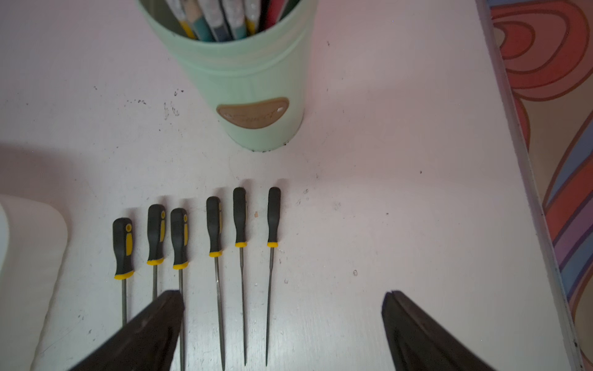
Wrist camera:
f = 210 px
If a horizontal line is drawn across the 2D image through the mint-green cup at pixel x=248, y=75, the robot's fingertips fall below it.
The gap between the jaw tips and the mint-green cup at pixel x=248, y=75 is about 118 millimetres.
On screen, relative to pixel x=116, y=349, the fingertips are higher.
